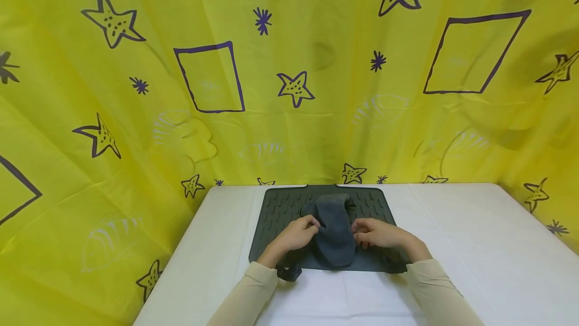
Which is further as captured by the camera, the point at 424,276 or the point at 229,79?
the point at 229,79

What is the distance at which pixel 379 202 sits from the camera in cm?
67.5

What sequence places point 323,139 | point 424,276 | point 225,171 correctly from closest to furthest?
1. point 424,276
2. point 323,139
3. point 225,171

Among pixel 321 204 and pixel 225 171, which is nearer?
pixel 321 204

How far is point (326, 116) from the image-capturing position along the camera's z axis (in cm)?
60.0

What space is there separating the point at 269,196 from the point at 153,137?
1.321 ft

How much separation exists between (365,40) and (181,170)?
26.28 inches

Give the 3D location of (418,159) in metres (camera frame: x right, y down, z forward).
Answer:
(0.416, -0.015, 0.673)

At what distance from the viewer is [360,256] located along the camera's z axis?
0.514 metres

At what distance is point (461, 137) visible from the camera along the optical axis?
611mm

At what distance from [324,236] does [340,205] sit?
9.8cm

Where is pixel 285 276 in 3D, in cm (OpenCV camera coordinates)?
(-0.1, 26.8, 45.9)

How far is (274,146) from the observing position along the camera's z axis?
2.242ft

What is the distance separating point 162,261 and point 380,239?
568 millimetres

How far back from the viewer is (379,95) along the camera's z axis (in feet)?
1.815

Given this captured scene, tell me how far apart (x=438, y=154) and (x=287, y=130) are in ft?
1.546

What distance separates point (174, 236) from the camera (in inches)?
24.71

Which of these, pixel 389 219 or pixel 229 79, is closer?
pixel 229 79

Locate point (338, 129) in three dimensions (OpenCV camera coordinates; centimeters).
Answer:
(15.4, -11.0, 62.5)

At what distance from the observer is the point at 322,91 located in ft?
1.818

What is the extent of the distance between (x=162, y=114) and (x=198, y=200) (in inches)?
14.57

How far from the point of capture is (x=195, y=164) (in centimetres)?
75.3

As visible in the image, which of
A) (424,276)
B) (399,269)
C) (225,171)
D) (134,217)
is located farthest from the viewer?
(225,171)
